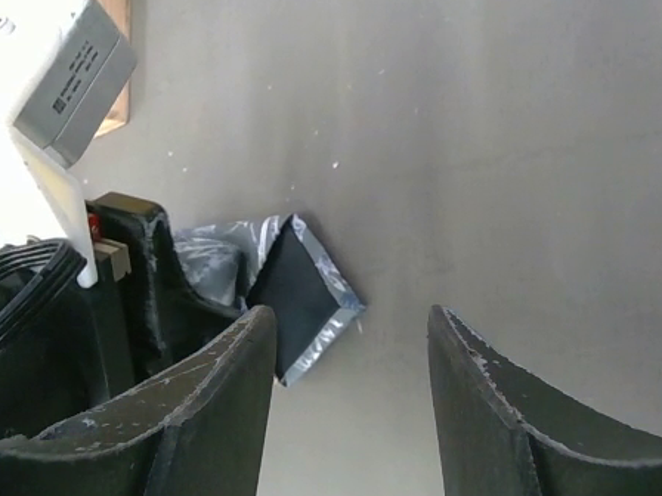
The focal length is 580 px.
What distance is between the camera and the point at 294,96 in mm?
281

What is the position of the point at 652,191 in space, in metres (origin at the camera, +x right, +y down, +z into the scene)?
(0.094, -0.017, 0.162)

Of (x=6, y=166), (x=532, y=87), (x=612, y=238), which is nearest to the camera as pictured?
(x=6, y=166)

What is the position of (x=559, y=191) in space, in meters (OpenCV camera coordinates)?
(0.074, -0.018, 0.183)

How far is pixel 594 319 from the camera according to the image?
173 mm

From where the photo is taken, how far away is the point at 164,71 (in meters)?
0.38

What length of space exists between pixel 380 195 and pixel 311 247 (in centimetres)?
4.2

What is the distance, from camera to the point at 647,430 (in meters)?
0.16

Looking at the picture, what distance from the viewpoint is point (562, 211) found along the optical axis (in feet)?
0.60

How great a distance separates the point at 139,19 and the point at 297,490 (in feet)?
1.06

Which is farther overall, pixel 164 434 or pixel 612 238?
pixel 612 238

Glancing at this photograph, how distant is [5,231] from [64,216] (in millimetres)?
24

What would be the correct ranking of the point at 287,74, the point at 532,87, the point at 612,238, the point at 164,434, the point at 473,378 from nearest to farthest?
the point at 164,434, the point at 473,378, the point at 612,238, the point at 532,87, the point at 287,74

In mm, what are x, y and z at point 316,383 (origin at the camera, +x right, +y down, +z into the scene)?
(-6, 61, 262)

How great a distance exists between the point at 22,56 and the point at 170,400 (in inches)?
3.96

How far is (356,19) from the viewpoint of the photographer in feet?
0.83

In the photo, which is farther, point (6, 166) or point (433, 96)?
point (433, 96)

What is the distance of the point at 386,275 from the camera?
9.24 inches

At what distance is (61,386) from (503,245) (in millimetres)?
145

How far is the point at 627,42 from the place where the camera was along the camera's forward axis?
16.9 cm

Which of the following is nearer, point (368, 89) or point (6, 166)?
point (6, 166)

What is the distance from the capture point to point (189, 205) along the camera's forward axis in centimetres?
34.6

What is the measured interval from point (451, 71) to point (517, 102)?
0.03m
